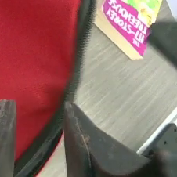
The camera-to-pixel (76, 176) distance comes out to 0.092 metres.
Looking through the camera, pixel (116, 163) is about 0.077 metres away.
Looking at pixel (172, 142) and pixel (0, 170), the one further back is pixel (172, 142).
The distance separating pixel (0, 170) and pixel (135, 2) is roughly 0.517 metres.
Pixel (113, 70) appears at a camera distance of 0.542 metres.
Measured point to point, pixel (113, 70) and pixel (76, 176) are 0.456 metres apart.
